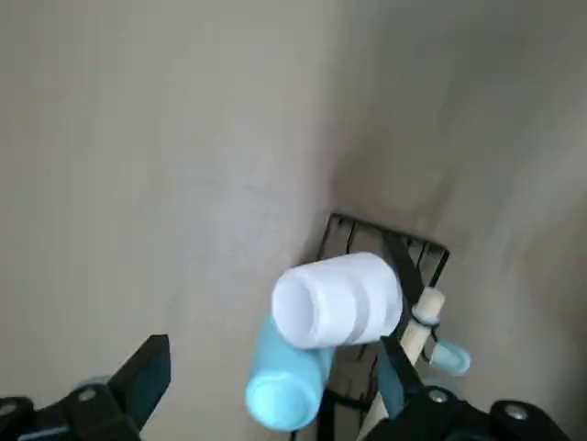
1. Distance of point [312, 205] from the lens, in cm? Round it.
Approximately 38 centimeters
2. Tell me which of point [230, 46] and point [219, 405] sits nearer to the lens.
Point [230, 46]
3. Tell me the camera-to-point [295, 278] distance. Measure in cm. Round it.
Approximately 25 centimeters
